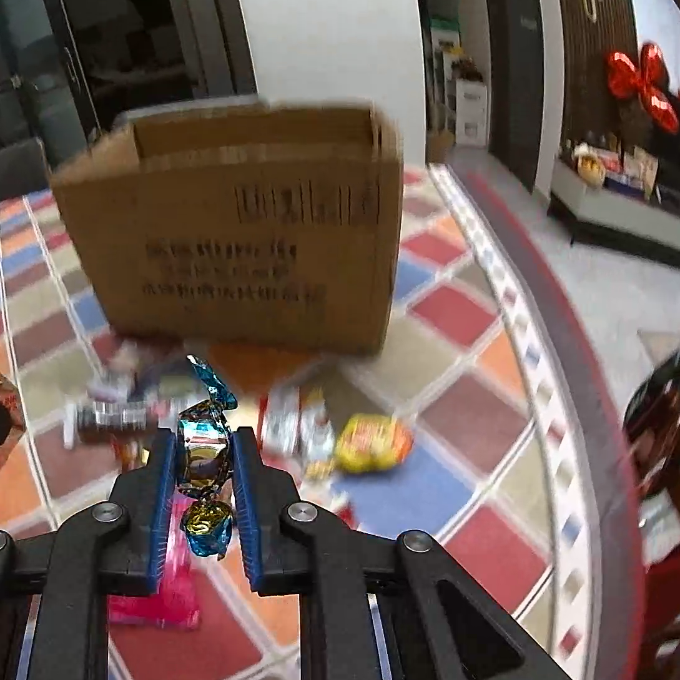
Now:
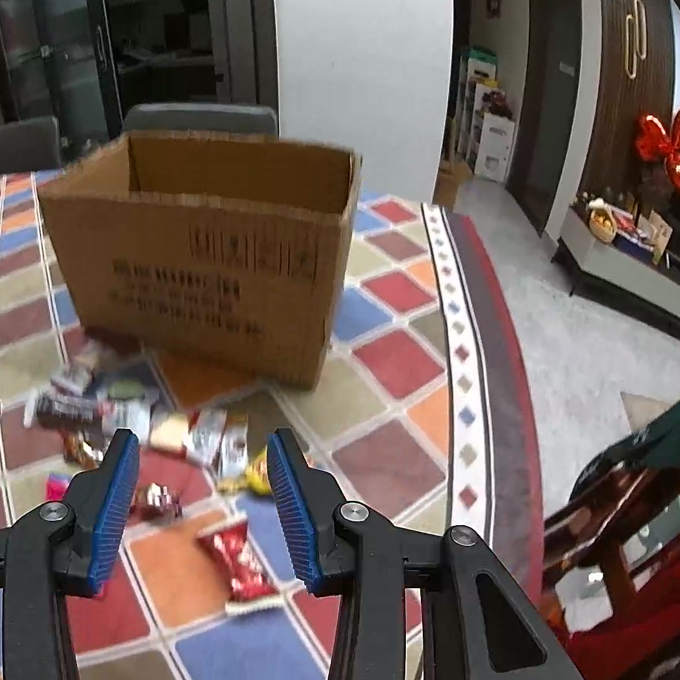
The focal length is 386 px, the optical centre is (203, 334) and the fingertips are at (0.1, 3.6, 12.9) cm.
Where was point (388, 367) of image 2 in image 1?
[445, 320]
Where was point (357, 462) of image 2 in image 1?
[444, 419]
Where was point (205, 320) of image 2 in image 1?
[258, 294]
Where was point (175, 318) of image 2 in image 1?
[222, 299]
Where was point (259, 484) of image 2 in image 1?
[352, 462]
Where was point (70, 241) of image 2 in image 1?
[95, 231]
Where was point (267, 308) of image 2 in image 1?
[329, 266]
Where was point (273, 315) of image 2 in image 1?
[336, 273]
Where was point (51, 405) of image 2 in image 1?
[93, 418]
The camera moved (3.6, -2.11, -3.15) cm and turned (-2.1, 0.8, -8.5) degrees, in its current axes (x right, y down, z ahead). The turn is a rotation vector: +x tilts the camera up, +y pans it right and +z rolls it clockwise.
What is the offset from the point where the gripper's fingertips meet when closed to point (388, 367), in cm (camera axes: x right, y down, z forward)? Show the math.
Same point in image 1: (445, 320)
Lens distortion: too large to triangulate
Depth by eye ≈ 30.7 cm
Right of the camera ≈ 16.1 cm
Down from the camera ≈ 2.9 cm
From the fingertips = (right, down, depth) − fingertips = (16.1, 2.9, 30.7) − (0.1, 3.6, 12.9) = (16.0, -0.7, 17.8) cm
Between the fingers? no
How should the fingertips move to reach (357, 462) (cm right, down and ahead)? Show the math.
Same point in image 1: (444, 419)
Lens distortion: too large to triangulate
Depth by eye ≈ 24.9 cm
Right of the camera ≈ 11.0 cm
Down from the camera ≈ 9.1 cm
From the fingertips = (right, down, depth) − fingertips = (11.0, 9.1, 24.9) − (0.1, 3.6, 12.9) = (10.9, 5.5, 12.0) cm
Between the fingers? no
